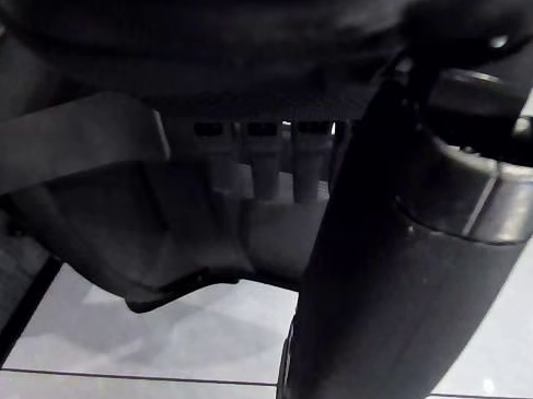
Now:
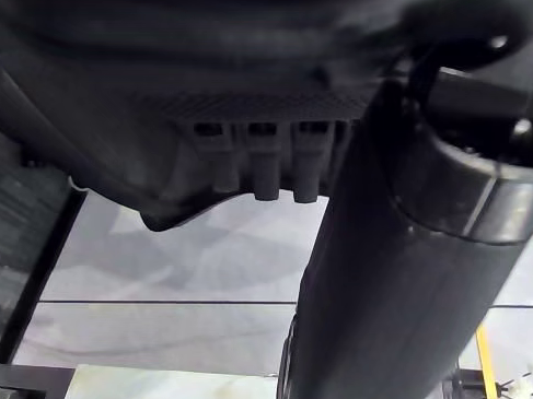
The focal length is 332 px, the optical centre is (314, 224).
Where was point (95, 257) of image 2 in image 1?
[65, 326]
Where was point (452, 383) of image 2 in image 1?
out of view
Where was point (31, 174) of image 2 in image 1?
[15, 242]
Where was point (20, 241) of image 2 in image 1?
out of view
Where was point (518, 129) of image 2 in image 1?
on the gripper
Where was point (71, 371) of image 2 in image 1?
out of view
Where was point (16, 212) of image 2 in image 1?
out of view
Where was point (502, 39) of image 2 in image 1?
on the gripper
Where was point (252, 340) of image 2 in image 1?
out of view
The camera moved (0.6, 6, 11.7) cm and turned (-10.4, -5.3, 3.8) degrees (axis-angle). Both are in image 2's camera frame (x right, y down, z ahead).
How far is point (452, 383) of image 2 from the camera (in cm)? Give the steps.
Same point in image 1: out of view, so can't triangulate
Estimated depth ≈ 56.9 cm
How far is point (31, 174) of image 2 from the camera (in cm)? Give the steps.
Same point in image 1: (15, 242)
Lens distortion: small
Corrected for the turn = (15, 242) rotated by (10.4, 5.3, -3.8) degrees = (66, 200)
Shift in x = 66 - 31 = 35 px
Pixels from centre = 66 - 314 = -248 px
Depth = (focal length × move right - pixels from centre × move ahead) / shift = (332 × 0.6 - (-248) × 11.7) / 35 = (199.2 - (-2901.6)) / 35 = 3100.8 / 35 = 88.6 cm
